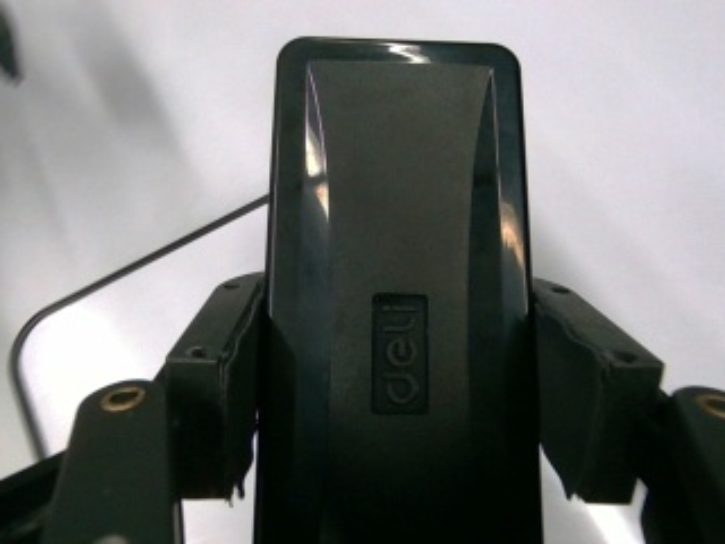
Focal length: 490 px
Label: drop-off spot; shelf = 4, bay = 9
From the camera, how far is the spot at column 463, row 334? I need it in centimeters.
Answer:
roughly 7.9 centimeters
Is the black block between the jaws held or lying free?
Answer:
held
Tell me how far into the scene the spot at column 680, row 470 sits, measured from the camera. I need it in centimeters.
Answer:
roughly 5.7 centimeters
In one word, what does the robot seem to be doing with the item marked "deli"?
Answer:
grasping
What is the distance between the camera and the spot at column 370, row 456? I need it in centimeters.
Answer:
roughly 7.5 centimeters
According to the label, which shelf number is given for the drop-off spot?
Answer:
The shelf number given is 4.
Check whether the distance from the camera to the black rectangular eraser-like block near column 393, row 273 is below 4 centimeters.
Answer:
no
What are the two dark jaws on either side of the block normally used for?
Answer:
gripping objects
